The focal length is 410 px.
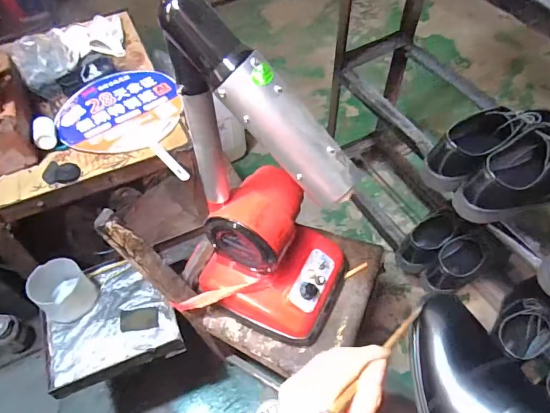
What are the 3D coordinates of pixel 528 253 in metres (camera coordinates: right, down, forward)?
(0.381, 0.070, 0.630)

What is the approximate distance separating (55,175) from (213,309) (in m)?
0.339

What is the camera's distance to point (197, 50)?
0.383 m

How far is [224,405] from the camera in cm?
88.0

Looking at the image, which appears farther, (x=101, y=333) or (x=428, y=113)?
(x=428, y=113)

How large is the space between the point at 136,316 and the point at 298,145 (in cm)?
48.7

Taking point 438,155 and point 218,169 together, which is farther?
point 438,155

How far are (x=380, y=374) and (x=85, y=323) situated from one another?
590 mm

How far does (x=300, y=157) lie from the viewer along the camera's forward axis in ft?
1.373

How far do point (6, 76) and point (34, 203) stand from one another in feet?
0.759

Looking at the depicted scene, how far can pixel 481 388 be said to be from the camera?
0.370 metres

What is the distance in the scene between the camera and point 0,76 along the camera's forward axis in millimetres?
682

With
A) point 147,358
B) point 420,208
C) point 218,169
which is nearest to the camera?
point 218,169

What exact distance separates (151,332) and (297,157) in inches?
18.18

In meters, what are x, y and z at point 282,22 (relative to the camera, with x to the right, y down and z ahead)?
(0.031, -0.787, 1.799)

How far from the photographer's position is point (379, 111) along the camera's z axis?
82.7 cm

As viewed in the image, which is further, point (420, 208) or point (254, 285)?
point (420, 208)

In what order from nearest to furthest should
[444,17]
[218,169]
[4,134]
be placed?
1. [218,169]
2. [4,134]
3. [444,17]

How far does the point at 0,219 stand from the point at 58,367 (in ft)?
0.852

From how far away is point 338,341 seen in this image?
26.49 inches

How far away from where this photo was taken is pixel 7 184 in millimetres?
642

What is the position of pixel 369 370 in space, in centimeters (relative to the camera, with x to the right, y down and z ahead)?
(7.4, 12.8, 32.2)

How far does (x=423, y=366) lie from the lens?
1.309 ft
